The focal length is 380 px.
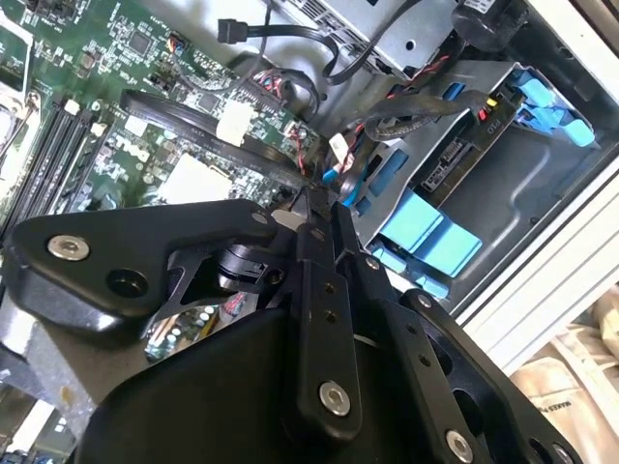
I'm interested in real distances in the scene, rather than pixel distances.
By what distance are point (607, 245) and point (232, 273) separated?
1.514 ft

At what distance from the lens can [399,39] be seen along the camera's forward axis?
210mm

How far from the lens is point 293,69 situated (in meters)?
0.293

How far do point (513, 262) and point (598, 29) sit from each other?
108 millimetres

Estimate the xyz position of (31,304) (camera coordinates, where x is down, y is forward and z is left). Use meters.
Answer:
(0.012, 0.063, 0.046)

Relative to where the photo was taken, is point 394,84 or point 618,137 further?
point 394,84

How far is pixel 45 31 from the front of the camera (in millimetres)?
256

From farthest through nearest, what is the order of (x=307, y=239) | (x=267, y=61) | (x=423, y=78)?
(x=267, y=61)
(x=423, y=78)
(x=307, y=239)

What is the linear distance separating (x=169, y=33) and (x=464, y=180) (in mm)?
231

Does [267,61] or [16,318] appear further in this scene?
[267,61]

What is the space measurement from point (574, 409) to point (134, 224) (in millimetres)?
697

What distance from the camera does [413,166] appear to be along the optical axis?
0.198 m

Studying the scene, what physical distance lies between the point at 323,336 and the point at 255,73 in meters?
0.252

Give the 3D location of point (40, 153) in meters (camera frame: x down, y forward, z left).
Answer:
(-0.058, 0.281, 0.199)

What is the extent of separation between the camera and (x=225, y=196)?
315 mm

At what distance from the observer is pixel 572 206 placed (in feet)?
0.615

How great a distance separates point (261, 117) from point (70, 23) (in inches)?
5.56

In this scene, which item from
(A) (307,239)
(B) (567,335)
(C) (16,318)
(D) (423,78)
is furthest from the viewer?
(B) (567,335)

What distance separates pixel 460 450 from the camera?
63 millimetres

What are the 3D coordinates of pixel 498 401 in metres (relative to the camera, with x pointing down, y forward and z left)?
(0.038, 0.085, -0.043)

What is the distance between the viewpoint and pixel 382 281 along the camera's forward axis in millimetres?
115

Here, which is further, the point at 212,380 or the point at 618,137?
the point at 618,137

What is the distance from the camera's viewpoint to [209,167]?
0.993 feet
